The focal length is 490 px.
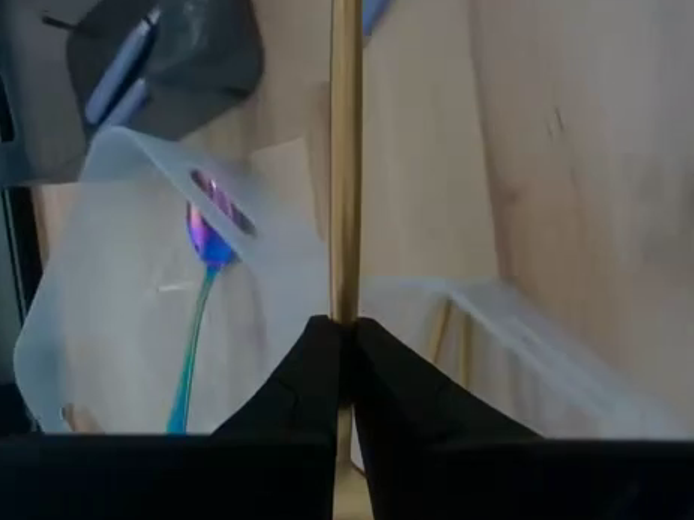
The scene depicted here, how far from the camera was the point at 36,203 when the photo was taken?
404 millimetres

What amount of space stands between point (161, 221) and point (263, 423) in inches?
11.70

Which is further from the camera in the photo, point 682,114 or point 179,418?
point 179,418

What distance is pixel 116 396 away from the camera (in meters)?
0.369

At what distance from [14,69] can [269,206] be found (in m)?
0.233

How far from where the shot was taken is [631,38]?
194 mm

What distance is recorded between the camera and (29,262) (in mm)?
400

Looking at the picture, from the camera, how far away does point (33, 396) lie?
28.8cm

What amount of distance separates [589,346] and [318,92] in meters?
0.179

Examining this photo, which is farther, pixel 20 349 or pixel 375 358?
pixel 20 349

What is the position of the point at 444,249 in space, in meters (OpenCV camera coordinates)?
(0.046, -0.005, 0.236)

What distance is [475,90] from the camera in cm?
22.3

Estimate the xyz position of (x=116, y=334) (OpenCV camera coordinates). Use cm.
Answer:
(-18.0, 5.9, 36.4)

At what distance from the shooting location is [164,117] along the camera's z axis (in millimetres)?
267

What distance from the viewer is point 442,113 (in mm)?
231

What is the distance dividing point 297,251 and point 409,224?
6.0 cm

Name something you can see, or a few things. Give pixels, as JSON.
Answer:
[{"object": "gold spoon", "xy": [342, 153]}]

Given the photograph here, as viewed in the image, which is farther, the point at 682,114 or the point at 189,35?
the point at 189,35
